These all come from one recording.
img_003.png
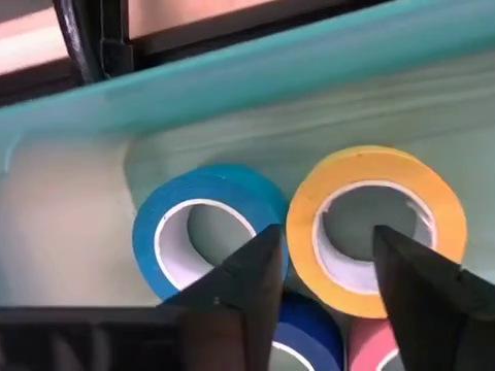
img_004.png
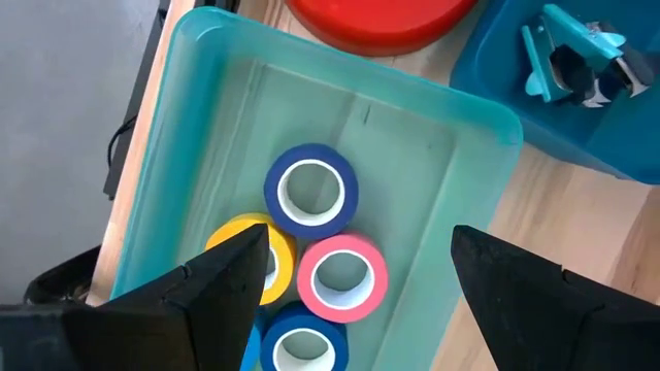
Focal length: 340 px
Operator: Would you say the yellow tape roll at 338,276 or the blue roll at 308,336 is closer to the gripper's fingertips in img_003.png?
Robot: yellow tape roll
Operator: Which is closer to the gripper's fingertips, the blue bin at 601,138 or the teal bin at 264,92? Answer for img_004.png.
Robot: teal bin
